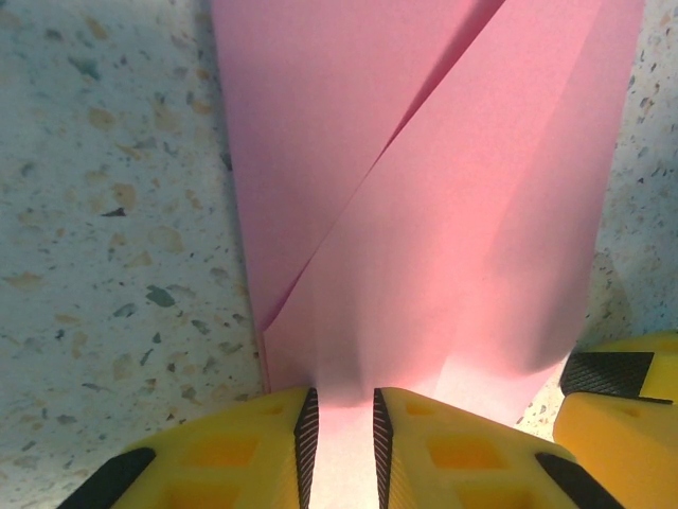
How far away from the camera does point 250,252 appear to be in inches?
2.95

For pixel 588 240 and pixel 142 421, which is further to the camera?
pixel 588 240

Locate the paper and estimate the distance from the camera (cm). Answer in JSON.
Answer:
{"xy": [424, 212], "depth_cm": 8.7}

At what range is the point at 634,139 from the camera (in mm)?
105

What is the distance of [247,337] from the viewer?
3.19 inches

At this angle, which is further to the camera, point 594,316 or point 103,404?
point 594,316

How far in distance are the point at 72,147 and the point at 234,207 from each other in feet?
0.08

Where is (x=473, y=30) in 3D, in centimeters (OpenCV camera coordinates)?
(2.5, -4.2, 7.6)

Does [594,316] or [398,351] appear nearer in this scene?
[398,351]

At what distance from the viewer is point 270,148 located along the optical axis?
0.228 feet

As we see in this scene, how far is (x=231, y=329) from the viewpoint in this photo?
79 mm

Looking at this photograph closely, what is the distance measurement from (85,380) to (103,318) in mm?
12

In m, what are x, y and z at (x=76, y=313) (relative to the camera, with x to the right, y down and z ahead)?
(-0.043, 0.010, 0.067)

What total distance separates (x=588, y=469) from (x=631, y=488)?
0.036 ft

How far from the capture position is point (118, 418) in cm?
7.6

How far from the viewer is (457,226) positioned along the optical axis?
0.09 m

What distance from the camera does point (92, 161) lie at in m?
0.06

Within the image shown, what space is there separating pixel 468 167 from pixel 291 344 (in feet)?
0.17
